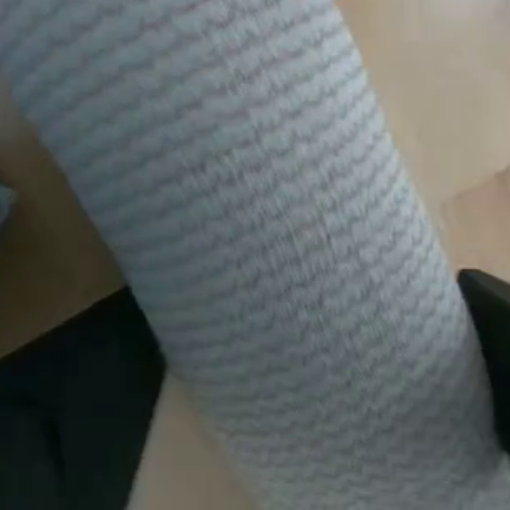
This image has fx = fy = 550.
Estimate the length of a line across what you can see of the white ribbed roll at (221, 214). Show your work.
True size ≈ 4.4 cm
Edges: (119, 260), (390, 141)
Size in the image = √((390 - 119)² + (260 - 141)²) = 296 px
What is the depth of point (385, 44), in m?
0.127
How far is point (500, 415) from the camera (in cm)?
9.0
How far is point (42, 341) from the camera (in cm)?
7.3
